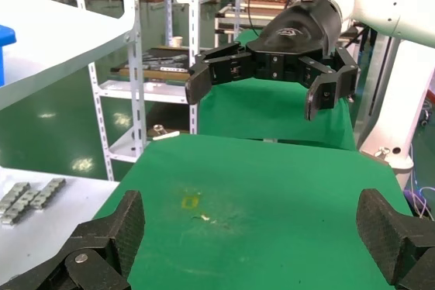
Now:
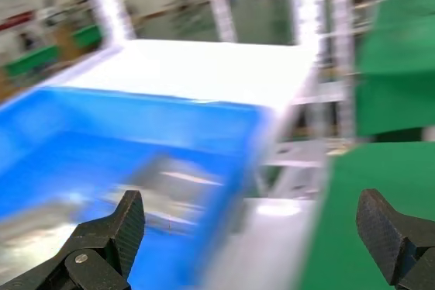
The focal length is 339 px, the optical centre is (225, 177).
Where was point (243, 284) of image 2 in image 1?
[21, 253]
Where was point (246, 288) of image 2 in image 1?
[23, 257]
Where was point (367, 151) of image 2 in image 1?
[186, 139]
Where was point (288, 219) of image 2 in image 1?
[91, 194]
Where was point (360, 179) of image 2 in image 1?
[170, 162]
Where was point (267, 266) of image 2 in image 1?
[54, 236]
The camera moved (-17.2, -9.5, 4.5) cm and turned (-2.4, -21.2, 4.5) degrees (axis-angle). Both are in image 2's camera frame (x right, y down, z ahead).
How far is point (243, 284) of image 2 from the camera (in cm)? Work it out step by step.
Match in image 1: (21, 253)
Lens distortion: small
With the camera's turn undone = (21, 253) rotated by (2.4, 21.2, -4.5) degrees = (172, 238)
Disparity in x = 172 − 243 = -71 px
Pixels from centre = 172 − 225 = -53 px
Depth = (focal length × move right − pixels from centre × move ahead) / disparity = (339 × (-17.2) − (-53) × 4.5) / (-71) = (-5830.8 − (-238.5)) / (-71) = -5592.3 / (-71) = 78.8 cm
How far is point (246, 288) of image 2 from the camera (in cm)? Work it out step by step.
Match in image 1: (23, 257)
Lens distortion: small
With the camera's turn undone = (23, 257) rotated by (2.4, 21.2, -4.5) degrees = (174, 242)
Disparity in x = 174 − 246 = -72 px
Pixels from centre = 174 − 225 = -51 px
Depth = (focal length × move right − pixels from centre × move ahead) / disparity = (339 × (-17.2) − (-51) × 4.5) / (-72) = (-5830.8 − (-229.5)) / (-72) = -5601.3 / (-72) = 77.8 cm
